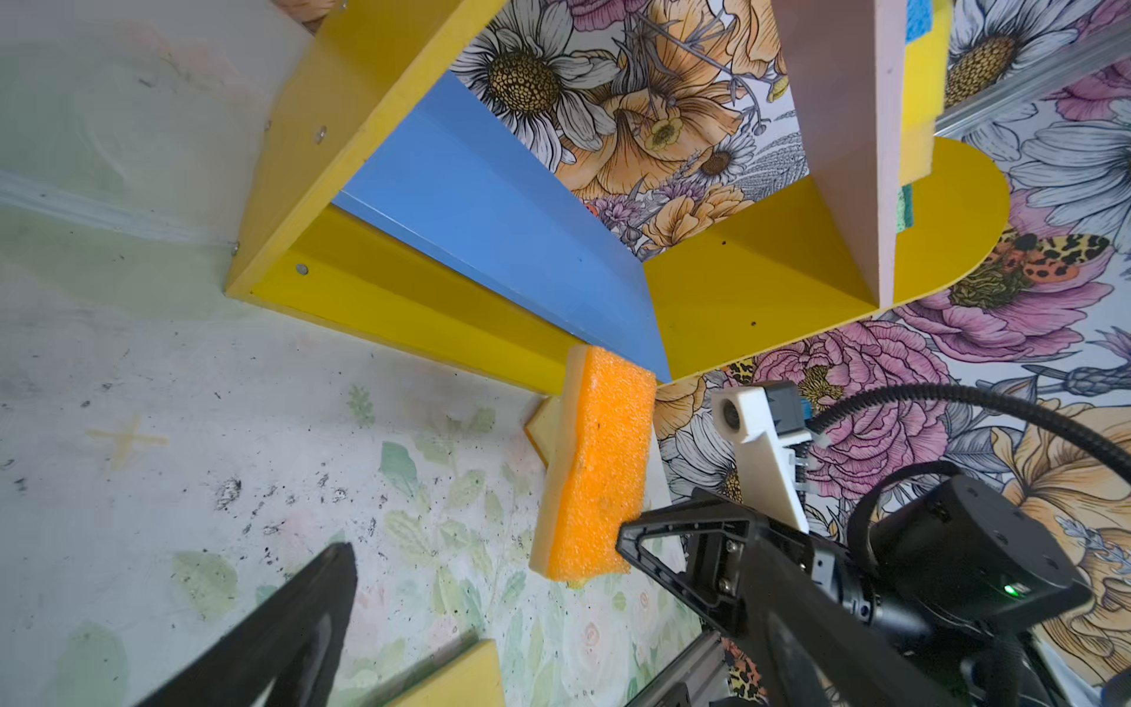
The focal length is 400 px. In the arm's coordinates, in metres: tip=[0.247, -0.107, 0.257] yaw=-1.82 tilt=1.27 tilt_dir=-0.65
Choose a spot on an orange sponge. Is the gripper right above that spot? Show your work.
Orange sponge: at (594, 477)
Where the gripper would land: (186, 611)
Gap right in the image: about 0.107 m
Gap up in the image: about 0.055 m
Image right, in the arm's axes = (cos(yaw), sin(yaw)) = (cos(-1.82), sin(-1.82)) = (-0.247, -0.969)
Image up, in the arm's axes = (-sin(yaw), cos(yaw)) = (0.969, -0.247)
Move = gap right * image right + gap up * image up = 0.107 * (-0.247, -0.969) + 0.055 * (0.969, -0.247) = (0.027, -0.117) m
New position = tip + move = (0.247, -0.107) + (0.027, -0.117) = (0.274, -0.224) m
Length of the move = sqrt(0.027^2 + (-0.117)^2) = 0.120 m
Lined up (within 0.02 m)? 0.120 >= 0.02, so no
